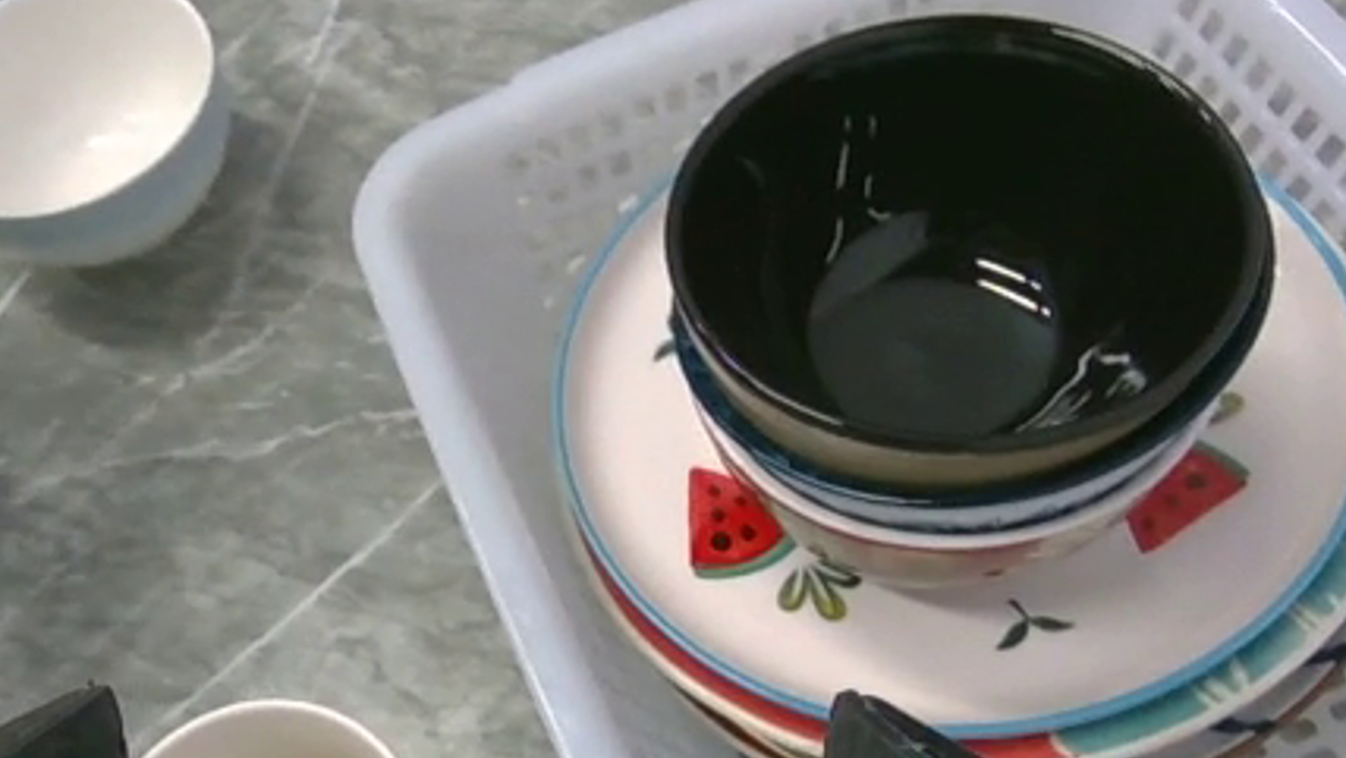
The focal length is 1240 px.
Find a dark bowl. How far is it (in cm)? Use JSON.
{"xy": [967, 237], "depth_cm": 28.2}
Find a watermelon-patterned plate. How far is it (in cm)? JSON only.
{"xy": [1092, 636], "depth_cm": 29.5}
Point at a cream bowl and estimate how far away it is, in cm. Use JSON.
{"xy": [64, 127], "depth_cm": 48.9}
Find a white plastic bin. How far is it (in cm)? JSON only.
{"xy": [482, 212], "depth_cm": 36.9}
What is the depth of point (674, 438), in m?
0.350
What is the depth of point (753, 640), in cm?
31.5
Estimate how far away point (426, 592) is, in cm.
41.4
